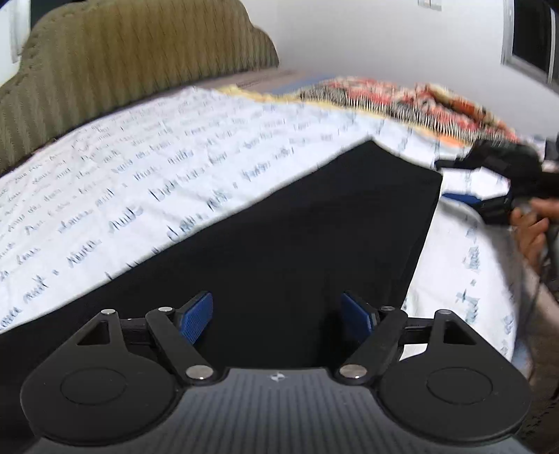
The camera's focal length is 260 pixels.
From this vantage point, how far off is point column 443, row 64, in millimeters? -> About 1186 mm.
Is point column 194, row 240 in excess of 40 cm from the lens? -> no
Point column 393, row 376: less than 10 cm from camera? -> yes
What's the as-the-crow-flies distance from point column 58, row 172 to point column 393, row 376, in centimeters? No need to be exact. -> Best guess: 54 cm.
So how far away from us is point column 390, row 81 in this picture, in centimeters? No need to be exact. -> The depth is 144 cm.
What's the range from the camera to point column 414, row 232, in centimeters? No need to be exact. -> Depth: 23 cm.
